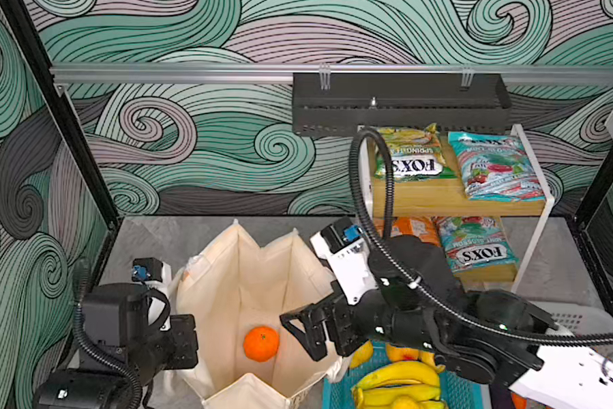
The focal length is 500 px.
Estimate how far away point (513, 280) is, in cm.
90.8
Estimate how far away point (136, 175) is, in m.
1.18
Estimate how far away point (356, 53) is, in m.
0.95
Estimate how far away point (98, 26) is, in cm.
91.7
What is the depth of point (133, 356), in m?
0.55
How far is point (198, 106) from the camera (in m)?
1.05
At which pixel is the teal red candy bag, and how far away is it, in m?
(498, 168), 0.790 m
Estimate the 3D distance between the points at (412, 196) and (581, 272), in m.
0.57
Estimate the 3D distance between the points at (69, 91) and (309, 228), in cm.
62.4
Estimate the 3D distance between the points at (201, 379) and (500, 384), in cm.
41.6
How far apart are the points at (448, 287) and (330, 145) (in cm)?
70.7
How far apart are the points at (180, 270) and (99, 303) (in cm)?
26.0
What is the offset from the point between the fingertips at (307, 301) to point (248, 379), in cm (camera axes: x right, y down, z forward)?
-7.9, 10.5, 1.0
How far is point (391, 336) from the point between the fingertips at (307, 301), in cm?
15.8
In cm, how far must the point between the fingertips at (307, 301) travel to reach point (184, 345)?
16.8
